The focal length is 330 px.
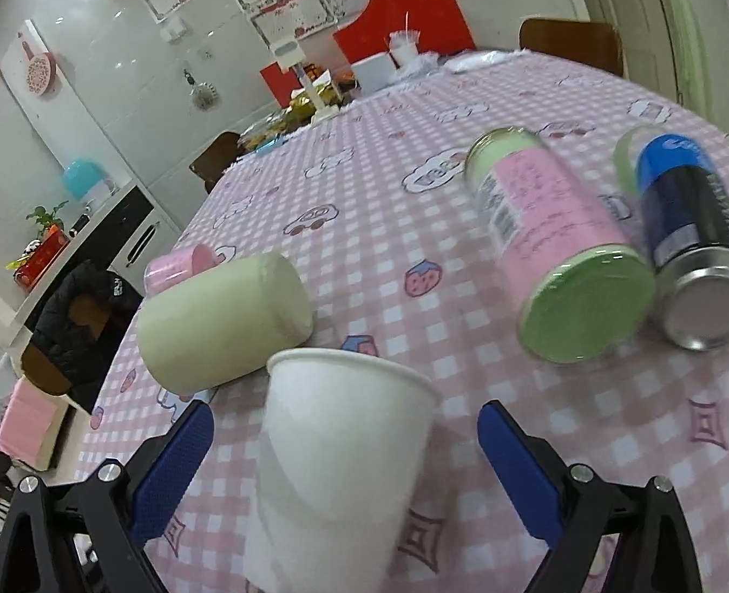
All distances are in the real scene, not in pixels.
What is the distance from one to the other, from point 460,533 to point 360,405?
7.4 centimetres

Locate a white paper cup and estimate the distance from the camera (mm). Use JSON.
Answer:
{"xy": [340, 477], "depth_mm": 93}

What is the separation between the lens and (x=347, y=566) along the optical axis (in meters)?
0.082

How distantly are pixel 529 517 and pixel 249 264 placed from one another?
7.16 inches

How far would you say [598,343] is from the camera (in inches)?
4.78

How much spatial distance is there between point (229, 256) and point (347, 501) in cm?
34.5

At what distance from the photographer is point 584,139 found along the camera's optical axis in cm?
25.2

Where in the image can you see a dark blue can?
(693, 243)

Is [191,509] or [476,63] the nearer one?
[191,509]

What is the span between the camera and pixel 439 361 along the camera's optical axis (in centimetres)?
17.1

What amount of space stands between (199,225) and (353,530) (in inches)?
22.34

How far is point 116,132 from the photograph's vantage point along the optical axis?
3.441 ft

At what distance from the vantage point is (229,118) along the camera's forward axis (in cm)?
111.1

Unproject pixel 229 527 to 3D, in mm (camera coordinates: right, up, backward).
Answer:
(-74, -129, -143)

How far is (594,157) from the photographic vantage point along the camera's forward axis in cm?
22.9

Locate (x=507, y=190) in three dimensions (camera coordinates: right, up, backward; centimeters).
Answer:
(6.8, 5.0, -14.2)

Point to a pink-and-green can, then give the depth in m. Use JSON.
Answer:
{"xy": [556, 249], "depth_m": 0.105}

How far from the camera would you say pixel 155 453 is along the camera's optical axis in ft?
0.233

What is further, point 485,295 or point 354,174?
point 354,174

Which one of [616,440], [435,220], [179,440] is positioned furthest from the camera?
[435,220]
